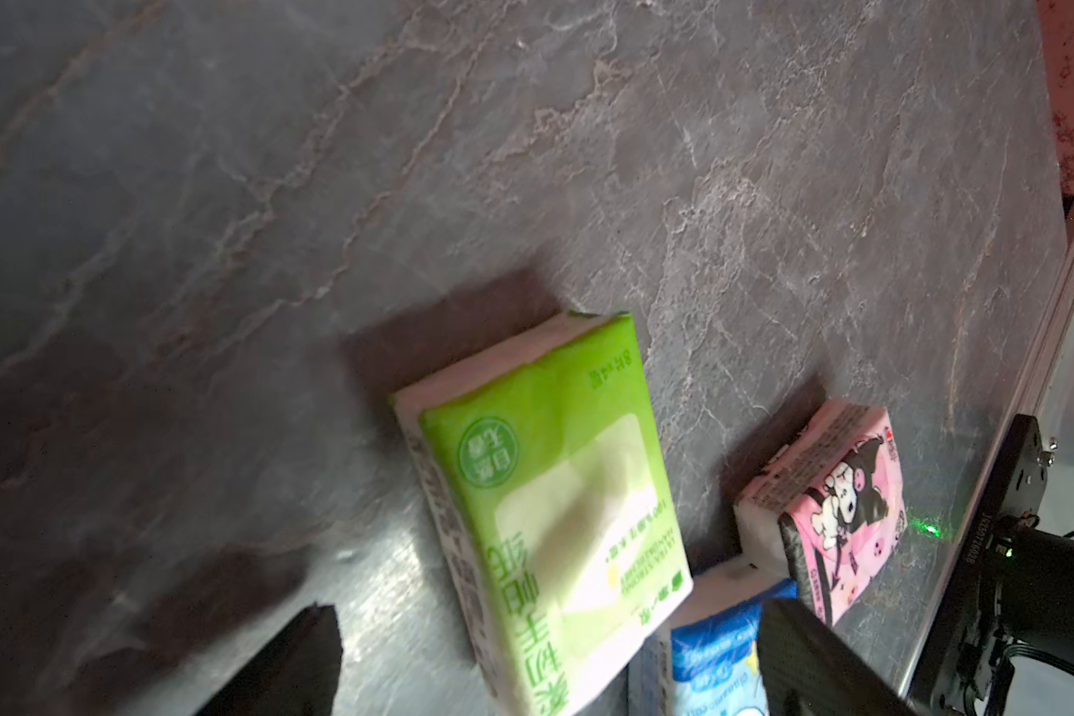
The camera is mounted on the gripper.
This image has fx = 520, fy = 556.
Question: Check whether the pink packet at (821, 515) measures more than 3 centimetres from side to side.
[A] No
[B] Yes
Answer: B

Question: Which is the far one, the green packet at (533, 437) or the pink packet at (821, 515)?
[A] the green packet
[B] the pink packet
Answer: B

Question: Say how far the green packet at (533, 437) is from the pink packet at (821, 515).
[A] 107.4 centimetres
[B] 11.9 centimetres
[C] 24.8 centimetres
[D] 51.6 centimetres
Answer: B

